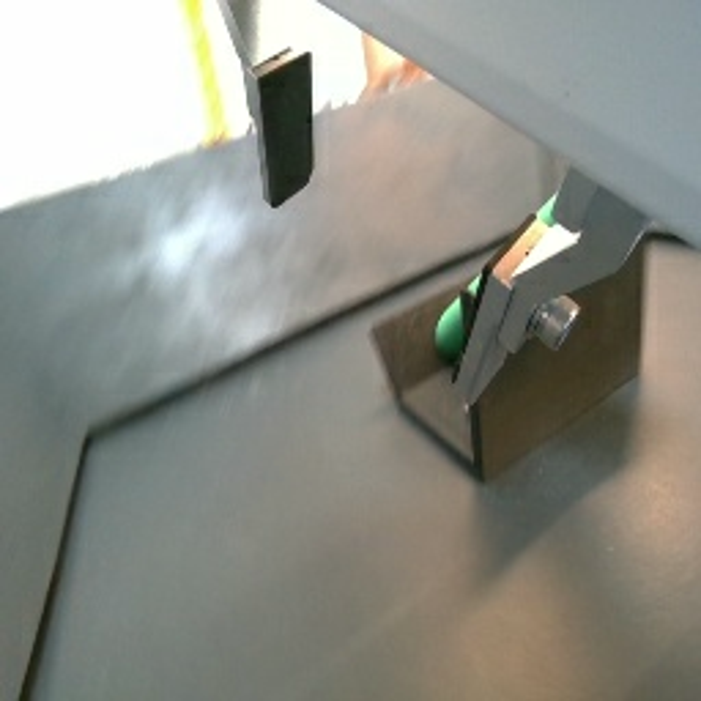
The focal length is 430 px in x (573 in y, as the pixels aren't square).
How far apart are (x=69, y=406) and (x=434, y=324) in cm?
29.3

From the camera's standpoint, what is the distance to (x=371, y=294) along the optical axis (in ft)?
1.38

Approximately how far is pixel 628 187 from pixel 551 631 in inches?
5.13

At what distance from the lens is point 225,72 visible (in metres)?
0.53

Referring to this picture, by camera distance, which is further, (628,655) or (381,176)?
(381,176)

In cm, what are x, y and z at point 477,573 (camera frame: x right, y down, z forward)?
(5.5, 6.7, 17.4)

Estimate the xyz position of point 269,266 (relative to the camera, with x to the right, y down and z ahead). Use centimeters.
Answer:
(-7.0, -6.3, 41.5)

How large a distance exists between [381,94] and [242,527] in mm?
437

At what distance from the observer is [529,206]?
50.0cm

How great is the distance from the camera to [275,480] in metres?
0.25

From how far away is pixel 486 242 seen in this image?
0.47 metres

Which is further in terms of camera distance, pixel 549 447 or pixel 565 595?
pixel 549 447

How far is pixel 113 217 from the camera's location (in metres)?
0.41

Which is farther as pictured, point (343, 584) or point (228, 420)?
point (228, 420)

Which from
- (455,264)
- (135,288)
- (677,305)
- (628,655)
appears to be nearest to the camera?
(628,655)

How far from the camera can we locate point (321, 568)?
0.20 meters

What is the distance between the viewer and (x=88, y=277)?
385 mm

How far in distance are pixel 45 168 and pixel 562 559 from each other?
0.63m

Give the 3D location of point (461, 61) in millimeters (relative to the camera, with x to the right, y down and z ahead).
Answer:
(20, -38, 73)

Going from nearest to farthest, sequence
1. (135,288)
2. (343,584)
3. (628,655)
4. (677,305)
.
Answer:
1. (628,655)
2. (343,584)
3. (677,305)
4. (135,288)

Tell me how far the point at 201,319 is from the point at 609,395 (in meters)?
0.32

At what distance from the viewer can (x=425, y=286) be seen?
43.4 centimetres

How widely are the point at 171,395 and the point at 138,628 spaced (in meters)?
0.19
